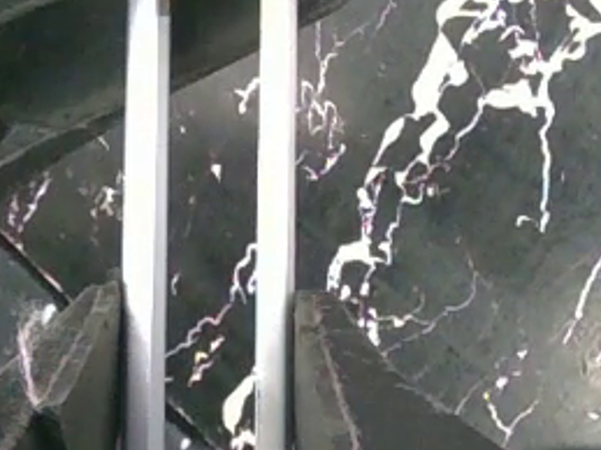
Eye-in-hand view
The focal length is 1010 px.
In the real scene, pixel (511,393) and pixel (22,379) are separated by 28.0 cm, point to point.
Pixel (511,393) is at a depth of 36.1 cm.
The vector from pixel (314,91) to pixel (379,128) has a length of 3.3 cm.
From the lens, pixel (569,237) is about 34.9 cm away.
